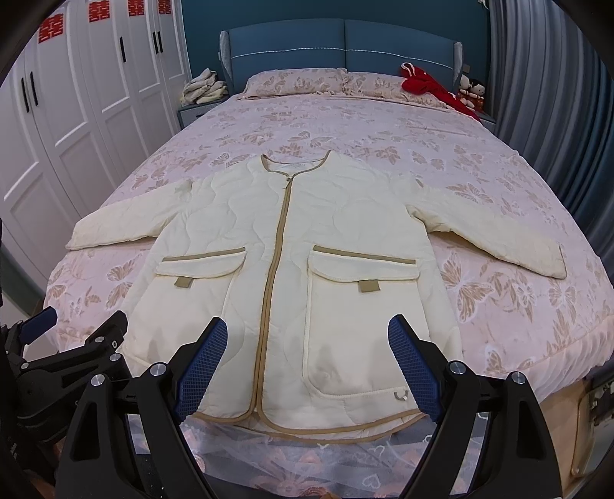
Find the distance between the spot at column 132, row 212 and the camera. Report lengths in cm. 46.6 cm
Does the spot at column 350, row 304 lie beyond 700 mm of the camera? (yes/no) no
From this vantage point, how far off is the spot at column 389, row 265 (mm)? 335 mm
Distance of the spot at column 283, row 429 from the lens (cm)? 21.3 cm
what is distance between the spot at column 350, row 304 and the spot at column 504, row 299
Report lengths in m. 0.283 m
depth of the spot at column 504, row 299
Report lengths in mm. 300 mm
